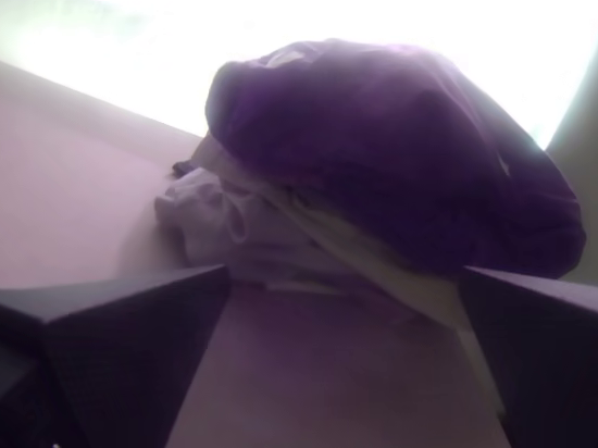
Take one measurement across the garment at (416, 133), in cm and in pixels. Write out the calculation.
Physical size ≈ 15.6 cm
Endpoints: (359, 229), (456, 68)
Size in the image = √((456 − 359)² + (229 − 68)²) = 188 px
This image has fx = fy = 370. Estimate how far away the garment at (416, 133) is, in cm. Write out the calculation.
Depth = focal length × physical size / size in the image = 370 × 15.6 / 188 = 30.7 cm
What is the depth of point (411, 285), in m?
0.318
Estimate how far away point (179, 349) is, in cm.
7.6
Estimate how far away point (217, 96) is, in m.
0.271
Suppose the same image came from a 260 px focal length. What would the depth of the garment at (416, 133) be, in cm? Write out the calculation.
Depth = focal length × physical size / size in the image = 260 × 15.6 / 188 = 21.6 cm
